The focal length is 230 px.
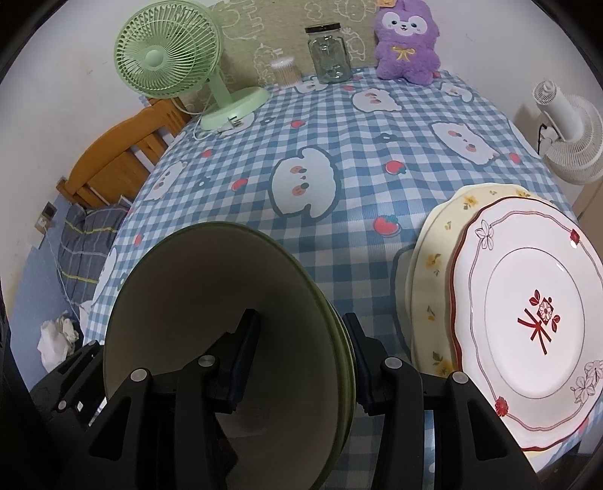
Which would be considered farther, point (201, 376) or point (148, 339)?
point (148, 339)

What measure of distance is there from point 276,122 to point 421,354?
37.6 cm

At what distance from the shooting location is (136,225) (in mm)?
313

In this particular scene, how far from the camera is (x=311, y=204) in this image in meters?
0.227

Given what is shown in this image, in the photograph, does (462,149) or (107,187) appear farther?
(107,187)

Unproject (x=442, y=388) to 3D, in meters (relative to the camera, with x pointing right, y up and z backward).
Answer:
(0.051, -0.046, -0.062)

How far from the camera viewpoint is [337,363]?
0.213ft

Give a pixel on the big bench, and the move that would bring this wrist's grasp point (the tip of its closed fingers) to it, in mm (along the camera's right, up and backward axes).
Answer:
(116, 154), offset (-674, 422, -460)

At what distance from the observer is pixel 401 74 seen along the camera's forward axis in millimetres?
323

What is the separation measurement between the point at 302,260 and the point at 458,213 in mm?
133

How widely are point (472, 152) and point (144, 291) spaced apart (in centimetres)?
35.0

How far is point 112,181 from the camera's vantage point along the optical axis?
705 mm

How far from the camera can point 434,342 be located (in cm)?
10.2

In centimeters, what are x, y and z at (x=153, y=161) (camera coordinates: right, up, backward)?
(-51.6, 34.5, -64.7)

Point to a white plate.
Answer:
(528, 320)

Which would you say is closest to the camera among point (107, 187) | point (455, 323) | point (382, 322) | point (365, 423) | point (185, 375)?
point (185, 375)

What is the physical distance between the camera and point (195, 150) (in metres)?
0.372

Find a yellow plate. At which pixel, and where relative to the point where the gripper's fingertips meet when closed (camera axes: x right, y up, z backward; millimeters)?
[433,264], offset (80, 33, 5)

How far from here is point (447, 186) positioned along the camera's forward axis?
19.3cm

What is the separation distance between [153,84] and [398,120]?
419 millimetres
